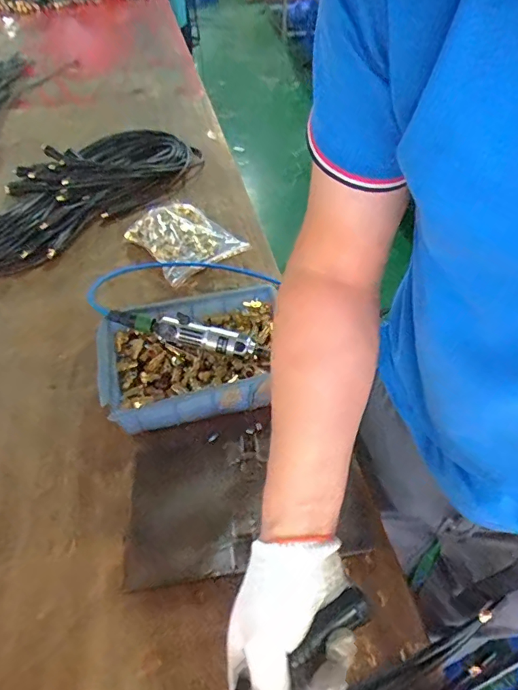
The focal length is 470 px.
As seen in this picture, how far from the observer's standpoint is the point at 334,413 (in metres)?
0.396

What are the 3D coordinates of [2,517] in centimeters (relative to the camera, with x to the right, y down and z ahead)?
(-33.8, 22.7, 61.6)

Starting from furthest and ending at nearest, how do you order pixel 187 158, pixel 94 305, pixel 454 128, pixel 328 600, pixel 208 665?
pixel 187 158 → pixel 94 305 → pixel 208 665 → pixel 328 600 → pixel 454 128

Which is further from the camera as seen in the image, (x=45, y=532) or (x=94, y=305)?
(x=94, y=305)

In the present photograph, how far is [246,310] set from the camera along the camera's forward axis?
31.78 inches

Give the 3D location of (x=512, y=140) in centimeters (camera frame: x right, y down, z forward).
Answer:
(12.0, -9.7, 22.2)

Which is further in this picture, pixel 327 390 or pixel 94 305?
pixel 94 305

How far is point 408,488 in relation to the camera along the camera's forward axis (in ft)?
2.046

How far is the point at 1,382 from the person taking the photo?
768 millimetres

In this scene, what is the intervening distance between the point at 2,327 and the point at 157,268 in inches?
12.08

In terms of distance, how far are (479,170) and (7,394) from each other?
0.745 m

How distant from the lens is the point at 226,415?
28.10 inches

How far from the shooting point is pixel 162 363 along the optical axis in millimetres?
746

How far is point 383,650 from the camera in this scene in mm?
505

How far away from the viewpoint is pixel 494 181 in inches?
9.31

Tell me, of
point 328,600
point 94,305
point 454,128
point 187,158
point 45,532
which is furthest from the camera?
point 187,158

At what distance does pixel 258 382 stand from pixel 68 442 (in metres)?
0.295

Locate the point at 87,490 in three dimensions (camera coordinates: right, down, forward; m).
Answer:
(-0.232, 0.197, 0.633)

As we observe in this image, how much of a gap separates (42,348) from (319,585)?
2.175 feet

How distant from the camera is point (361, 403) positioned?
413mm

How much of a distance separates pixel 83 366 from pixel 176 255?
0.307m

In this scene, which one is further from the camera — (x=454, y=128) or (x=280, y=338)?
(x=280, y=338)

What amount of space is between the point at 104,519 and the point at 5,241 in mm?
678
